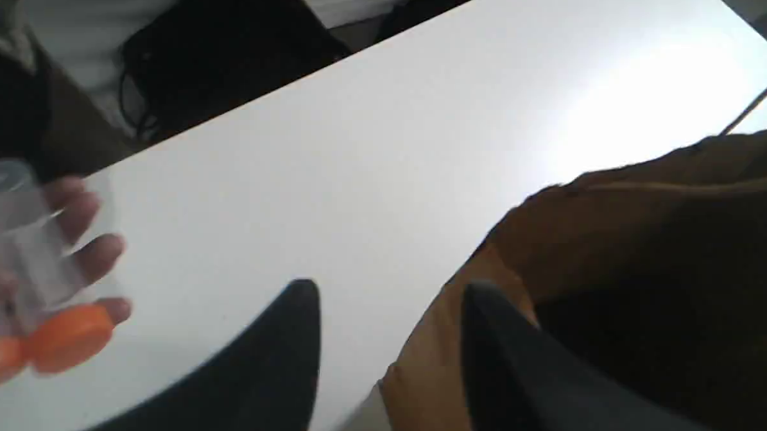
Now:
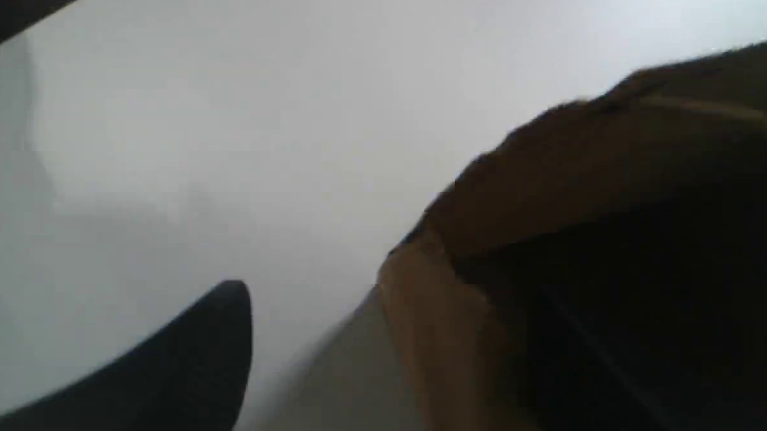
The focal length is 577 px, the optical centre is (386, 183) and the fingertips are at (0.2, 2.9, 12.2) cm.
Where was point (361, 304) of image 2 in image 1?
[367, 396]
